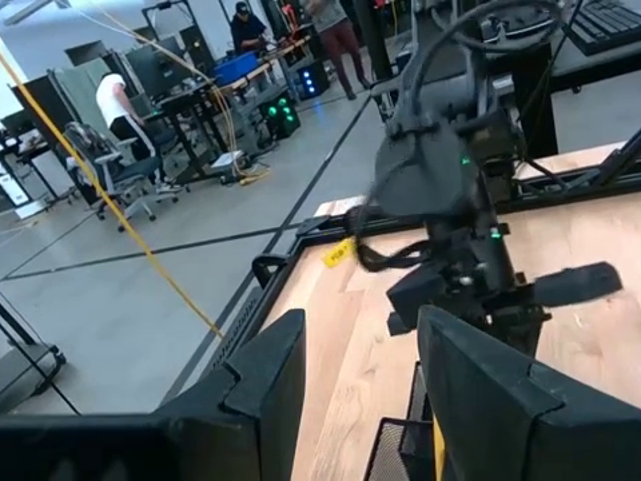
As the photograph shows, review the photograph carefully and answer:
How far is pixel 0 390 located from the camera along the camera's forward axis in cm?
227.5

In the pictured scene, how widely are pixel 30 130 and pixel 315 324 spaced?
246.41 inches

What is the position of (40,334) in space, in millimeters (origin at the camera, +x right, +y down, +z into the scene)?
(-1940, 653, 2956)

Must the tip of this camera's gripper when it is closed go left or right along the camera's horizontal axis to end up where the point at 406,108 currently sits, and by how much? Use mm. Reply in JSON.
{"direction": "right", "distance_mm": 45}

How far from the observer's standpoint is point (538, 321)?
0.30 meters

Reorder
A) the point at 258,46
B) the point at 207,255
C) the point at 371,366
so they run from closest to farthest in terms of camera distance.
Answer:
the point at 371,366, the point at 207,255, the point at 258,46

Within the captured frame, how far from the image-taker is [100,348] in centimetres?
252.2

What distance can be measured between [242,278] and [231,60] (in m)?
2.84

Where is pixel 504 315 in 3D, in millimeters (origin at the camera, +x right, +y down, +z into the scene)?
(130, 54, 306)

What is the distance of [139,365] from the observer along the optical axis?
221.5 centimetres

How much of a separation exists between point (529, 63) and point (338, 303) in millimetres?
738

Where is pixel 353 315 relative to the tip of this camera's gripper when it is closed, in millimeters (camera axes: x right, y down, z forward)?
(36, 86, 499)

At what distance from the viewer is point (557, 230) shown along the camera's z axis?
0.60 meters

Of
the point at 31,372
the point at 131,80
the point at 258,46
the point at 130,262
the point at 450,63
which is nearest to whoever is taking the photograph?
the point at 450,63

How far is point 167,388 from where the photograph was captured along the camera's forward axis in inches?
78.14

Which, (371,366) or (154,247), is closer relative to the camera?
(371,366)

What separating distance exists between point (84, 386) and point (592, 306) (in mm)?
2430

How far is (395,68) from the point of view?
1.17 m

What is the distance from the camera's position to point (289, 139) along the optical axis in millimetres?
4850

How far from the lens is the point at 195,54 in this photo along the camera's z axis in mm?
4600

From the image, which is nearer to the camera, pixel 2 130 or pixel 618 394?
pixel 618 394

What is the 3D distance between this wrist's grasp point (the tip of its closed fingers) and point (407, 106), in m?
0.20

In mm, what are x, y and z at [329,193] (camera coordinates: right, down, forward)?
(63, -350, 3216)

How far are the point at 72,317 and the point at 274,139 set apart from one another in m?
2.82

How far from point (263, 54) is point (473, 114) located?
200.56 inches

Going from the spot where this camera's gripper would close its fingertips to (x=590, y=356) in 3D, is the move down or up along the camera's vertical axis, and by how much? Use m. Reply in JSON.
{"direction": "down", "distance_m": 0.093}

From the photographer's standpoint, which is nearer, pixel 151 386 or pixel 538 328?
pixel 538 328
